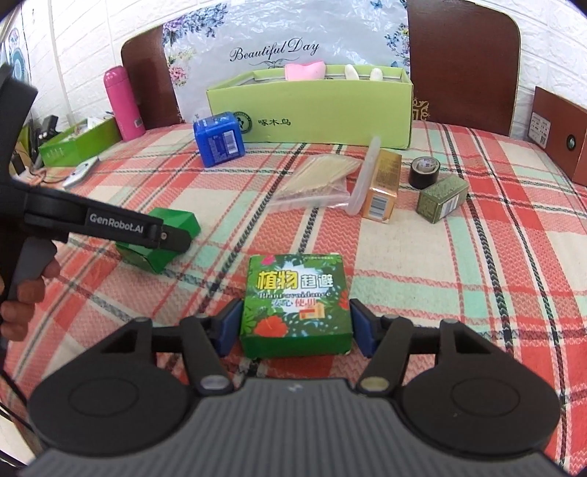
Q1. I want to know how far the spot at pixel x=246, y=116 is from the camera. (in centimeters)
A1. about 35.2 centimeters

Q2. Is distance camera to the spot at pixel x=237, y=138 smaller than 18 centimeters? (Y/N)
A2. N

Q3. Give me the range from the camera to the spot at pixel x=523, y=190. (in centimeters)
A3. about 24.0 centimeters

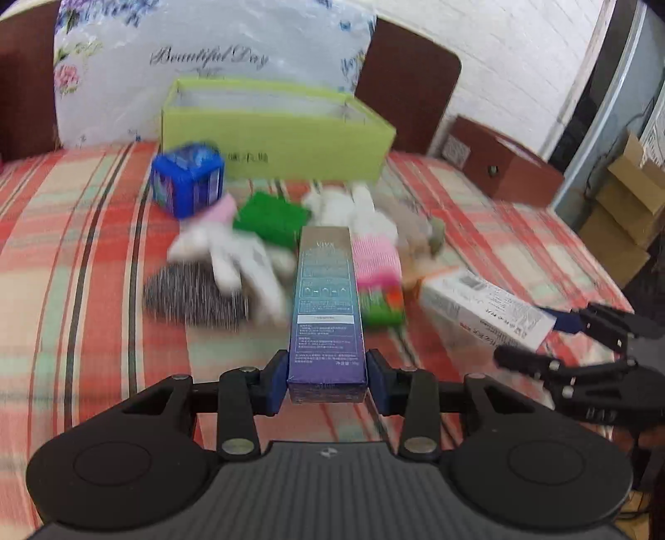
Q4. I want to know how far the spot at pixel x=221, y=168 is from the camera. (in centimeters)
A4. about 27.2 centimeters

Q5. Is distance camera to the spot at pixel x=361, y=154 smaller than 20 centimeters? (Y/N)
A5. N

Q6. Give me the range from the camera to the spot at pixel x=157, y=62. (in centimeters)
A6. about 30.0 centimeters

